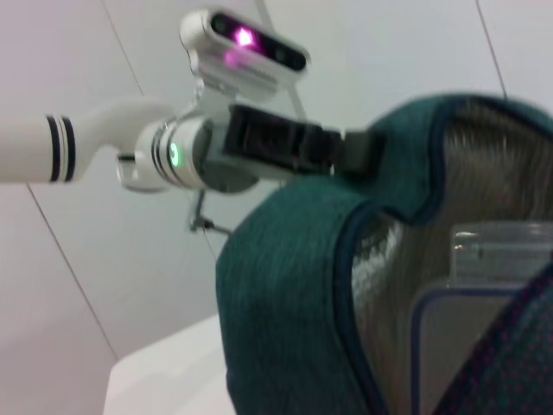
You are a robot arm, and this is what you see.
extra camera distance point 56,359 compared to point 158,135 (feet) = 3.3
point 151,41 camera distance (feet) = 4.4
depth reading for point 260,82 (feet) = 1.3
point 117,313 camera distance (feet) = 4.8
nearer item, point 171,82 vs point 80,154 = point 80,154
